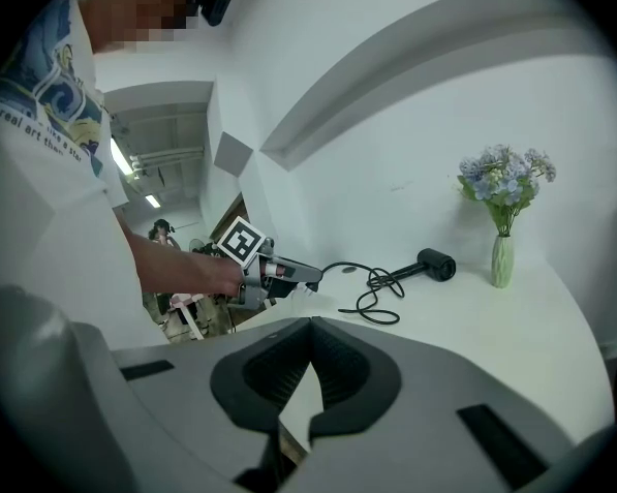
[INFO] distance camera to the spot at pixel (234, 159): 37.8 inches
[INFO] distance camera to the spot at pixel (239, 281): 10.5 inches
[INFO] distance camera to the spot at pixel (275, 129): 26.4 inches
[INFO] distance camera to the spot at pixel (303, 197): 36.5 inches
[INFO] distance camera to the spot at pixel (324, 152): 27.4 inches
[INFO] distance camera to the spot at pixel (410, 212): 19.1 inches
